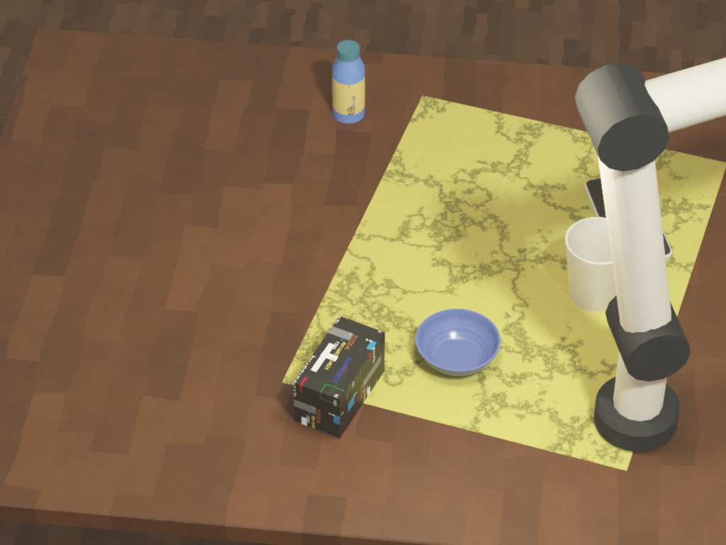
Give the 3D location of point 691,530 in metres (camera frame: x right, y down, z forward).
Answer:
(0.370, 0.290, 2.412)

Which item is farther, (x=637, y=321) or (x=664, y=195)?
(x=664, y=195)

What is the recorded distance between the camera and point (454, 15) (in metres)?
4.121

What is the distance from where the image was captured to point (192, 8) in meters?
4.137

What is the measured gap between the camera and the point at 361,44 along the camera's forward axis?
13.325ft

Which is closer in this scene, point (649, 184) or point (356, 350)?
point (649, 184)

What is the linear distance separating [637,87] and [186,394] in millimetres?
715

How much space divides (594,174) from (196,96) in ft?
1.830

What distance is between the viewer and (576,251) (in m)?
2.648

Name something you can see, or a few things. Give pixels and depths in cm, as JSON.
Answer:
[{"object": "cup", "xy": [590, 265], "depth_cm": 257.8}, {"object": "bottle", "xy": [348, 84], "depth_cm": 284.8}]

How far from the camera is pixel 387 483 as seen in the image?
8.071 feet

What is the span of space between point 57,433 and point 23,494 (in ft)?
0.311

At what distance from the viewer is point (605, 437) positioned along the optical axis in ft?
8.195

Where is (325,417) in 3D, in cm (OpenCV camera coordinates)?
(-4.3, 16.9, 249.2)

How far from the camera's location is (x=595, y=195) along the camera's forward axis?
9.138 feet

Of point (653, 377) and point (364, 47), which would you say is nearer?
point (653, 377)

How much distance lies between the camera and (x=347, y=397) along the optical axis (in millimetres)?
2480

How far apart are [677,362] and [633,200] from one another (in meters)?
0.262
